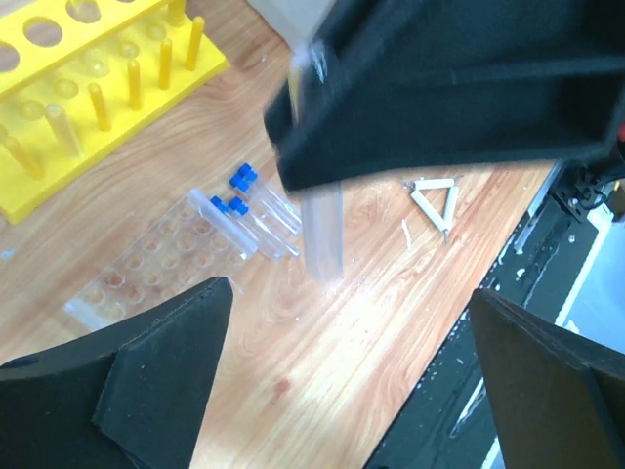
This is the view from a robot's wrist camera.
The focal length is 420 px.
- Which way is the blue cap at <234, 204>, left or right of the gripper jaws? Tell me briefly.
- Left.
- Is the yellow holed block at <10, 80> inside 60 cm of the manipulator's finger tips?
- yes
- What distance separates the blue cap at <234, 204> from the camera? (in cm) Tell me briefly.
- Maybe 39.2 cm.
